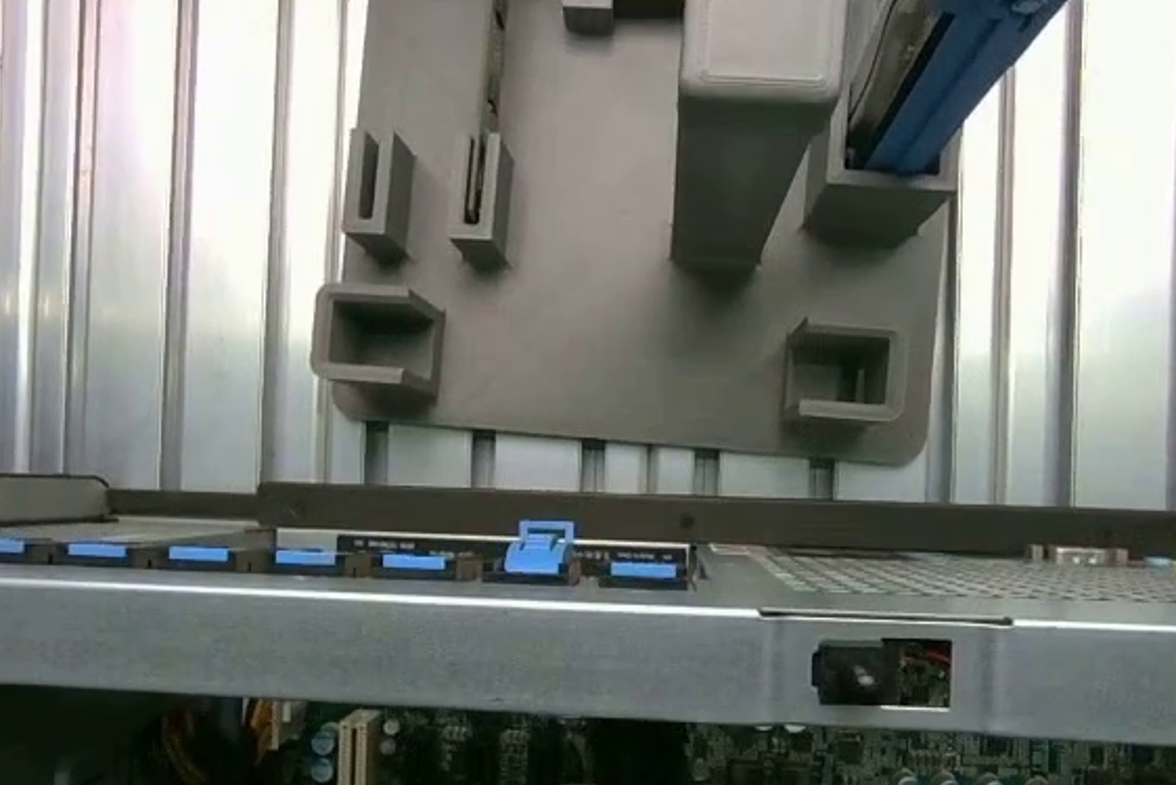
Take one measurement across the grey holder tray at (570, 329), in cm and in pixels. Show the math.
Real size ~ 15.2 cm
Opposite edges: (616, 438), (652, 19)
Size in the image = sqrt((652 - 616)**2 + (438 - 19)**2) = 421 px
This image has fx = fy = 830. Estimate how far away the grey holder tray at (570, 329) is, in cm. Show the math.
Depth = focal length * real size / size in the image = 830 * 15.2 / 421 = 30.0 cm
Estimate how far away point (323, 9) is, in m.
0.307
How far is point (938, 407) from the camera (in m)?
0.287
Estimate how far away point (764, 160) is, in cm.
19.1
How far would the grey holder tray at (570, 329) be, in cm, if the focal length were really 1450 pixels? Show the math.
Depth = focal length * real size / size in the image = 1450 * 15.2 / 421 = 52.4 cm
